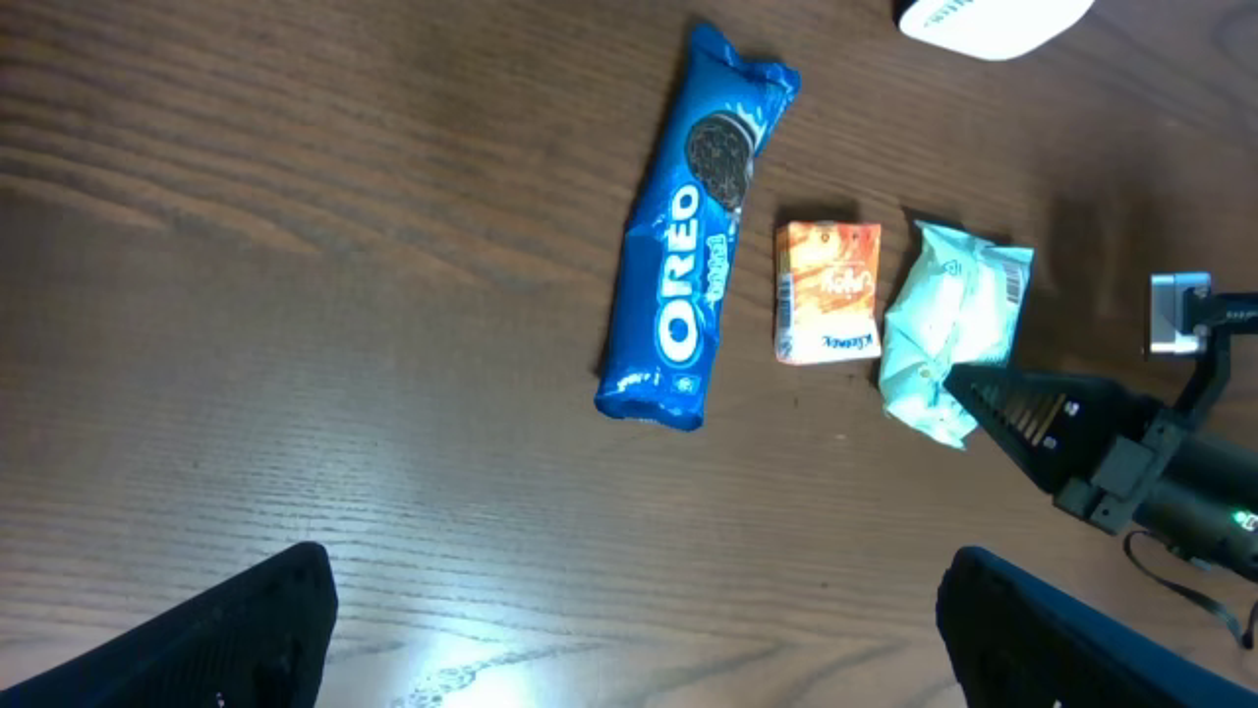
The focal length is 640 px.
Would a ruler show the orange packet as wider than 2 cm? True or false? Answer: true
Tell me the distance between the camera and the orange packet. Answer: 33.1 cm
